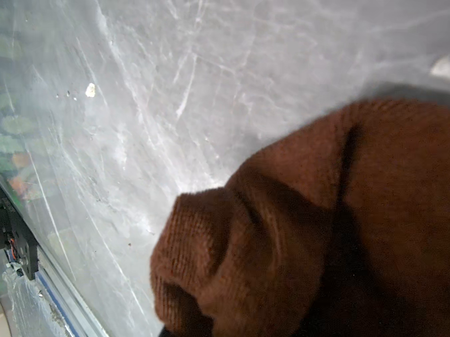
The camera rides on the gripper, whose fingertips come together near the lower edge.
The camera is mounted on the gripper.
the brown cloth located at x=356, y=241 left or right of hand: right
